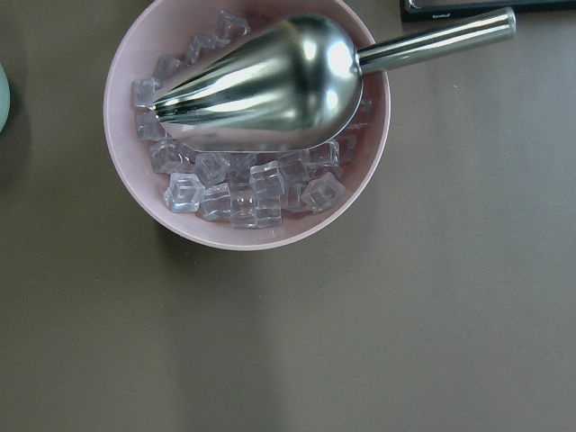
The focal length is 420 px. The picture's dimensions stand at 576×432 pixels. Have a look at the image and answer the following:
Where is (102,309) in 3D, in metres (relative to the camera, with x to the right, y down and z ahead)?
(-0.173, 0.087, 0.384)

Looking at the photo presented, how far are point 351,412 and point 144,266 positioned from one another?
0.230 m

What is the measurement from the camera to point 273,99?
27.9cm

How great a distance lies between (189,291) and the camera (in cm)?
38.3

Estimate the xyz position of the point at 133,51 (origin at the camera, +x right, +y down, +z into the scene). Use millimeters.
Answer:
(-114, -120, 306)

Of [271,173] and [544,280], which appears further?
[544,280]

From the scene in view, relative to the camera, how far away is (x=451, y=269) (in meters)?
0.377

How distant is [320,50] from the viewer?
0.269 metres

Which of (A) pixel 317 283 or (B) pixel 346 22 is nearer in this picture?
(B) pixel 346 22

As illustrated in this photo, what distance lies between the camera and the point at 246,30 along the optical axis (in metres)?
0.331

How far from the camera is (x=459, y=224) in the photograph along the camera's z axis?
1.241ft

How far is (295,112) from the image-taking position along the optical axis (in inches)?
11.05

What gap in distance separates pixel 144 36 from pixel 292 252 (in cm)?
21.3

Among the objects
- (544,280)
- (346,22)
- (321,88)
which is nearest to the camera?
(321,88)

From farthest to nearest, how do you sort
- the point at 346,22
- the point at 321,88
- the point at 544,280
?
the point at 544,280
the point at 346,22
the point at 321,88

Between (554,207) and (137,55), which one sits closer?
(137,55)

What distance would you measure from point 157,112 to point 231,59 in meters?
0.066

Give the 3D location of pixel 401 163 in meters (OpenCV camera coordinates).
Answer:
(0.104, -0.047, 0.383)

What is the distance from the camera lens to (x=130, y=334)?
0.383 m

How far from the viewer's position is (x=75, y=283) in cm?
38.6

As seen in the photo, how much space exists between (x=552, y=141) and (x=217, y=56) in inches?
12.06

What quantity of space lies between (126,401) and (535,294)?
383mm
